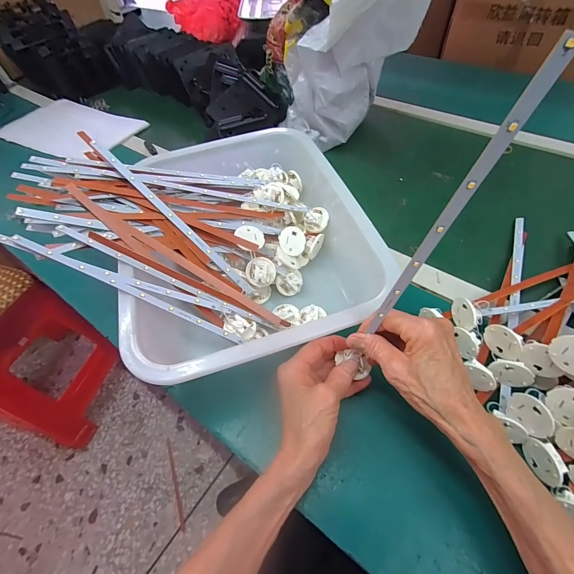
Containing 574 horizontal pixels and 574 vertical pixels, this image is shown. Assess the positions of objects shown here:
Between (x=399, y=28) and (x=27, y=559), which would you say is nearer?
(x=399, y=28)

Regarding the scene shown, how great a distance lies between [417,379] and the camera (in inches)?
9.83

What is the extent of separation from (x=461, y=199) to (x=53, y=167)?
1.536ft

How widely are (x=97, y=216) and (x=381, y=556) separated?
45.7 cm

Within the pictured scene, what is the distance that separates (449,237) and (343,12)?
33.6cm

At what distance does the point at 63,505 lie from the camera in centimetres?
97.4

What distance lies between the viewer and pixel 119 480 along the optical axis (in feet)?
3.289

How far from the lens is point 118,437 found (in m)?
1.078

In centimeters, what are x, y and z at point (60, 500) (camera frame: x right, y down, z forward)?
(-67.8, 63.5, 98.4)

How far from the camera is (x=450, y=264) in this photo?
450 mm

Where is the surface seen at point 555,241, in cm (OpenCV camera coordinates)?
(41.8, -7.2, 47.1)

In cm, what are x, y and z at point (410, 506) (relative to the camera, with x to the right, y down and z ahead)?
(11.4, 20.0, 29.4)

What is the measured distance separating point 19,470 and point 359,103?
1.454 m

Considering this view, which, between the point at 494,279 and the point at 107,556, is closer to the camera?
the point at 494,279

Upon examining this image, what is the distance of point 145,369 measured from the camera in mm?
286

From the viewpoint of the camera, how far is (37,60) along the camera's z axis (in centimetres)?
77.5

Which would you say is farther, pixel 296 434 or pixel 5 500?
pixel 5 500

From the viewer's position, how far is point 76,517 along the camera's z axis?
3.137ft

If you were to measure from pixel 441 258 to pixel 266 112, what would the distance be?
46.1 cm

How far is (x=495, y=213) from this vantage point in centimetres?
50.8

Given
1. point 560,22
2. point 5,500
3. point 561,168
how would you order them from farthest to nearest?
point 560,22, point 5,500, point 561,168

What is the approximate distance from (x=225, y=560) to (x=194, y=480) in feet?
2.793

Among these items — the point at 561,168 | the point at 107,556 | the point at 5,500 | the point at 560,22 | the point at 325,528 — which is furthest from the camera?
the point at 560,22
